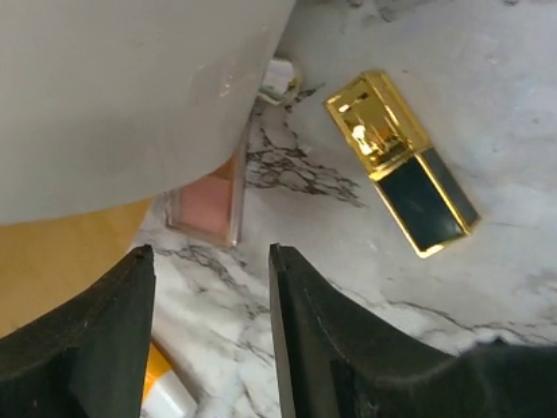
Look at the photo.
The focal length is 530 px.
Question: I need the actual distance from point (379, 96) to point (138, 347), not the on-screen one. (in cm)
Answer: Approx. 13.8 cm.

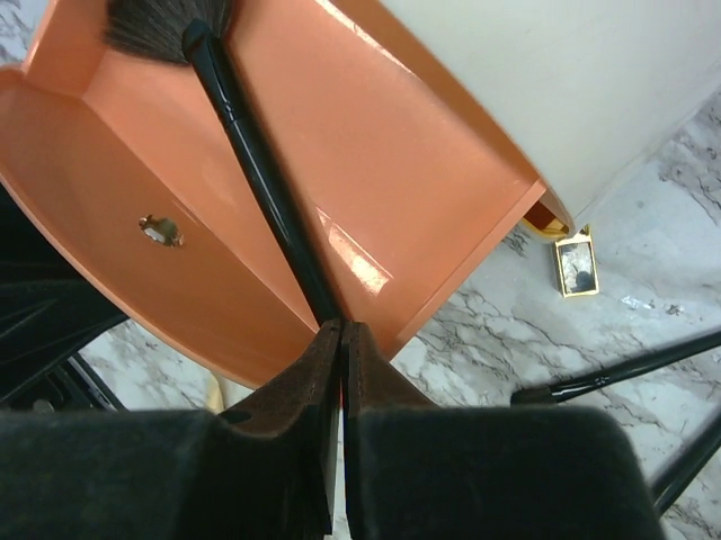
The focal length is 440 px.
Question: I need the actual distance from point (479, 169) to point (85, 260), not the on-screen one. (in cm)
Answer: Approx. 12.7 cm.

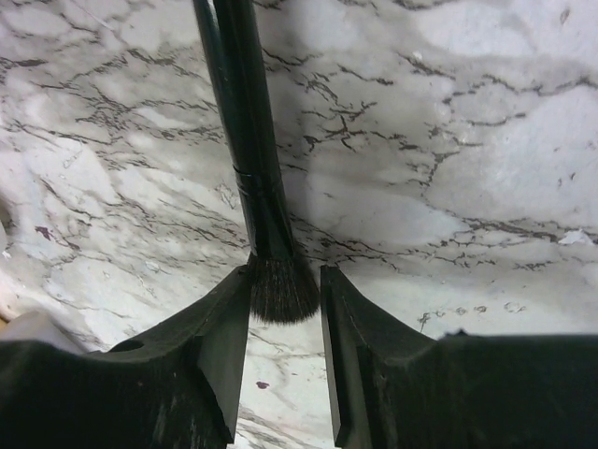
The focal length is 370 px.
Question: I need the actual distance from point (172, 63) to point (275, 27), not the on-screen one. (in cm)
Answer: Approx. 3.7 cm.

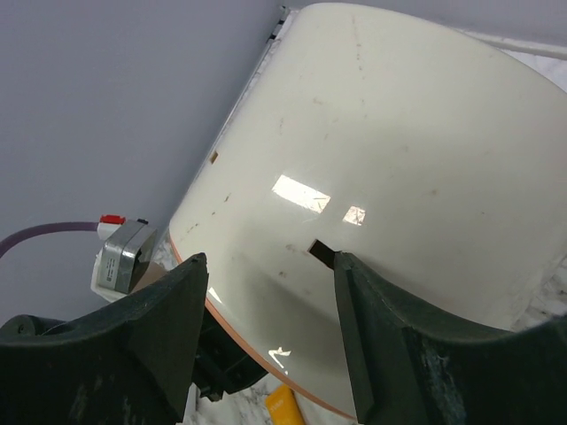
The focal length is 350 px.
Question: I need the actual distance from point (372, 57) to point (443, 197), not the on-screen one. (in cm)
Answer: Approx. 7.0 cm.

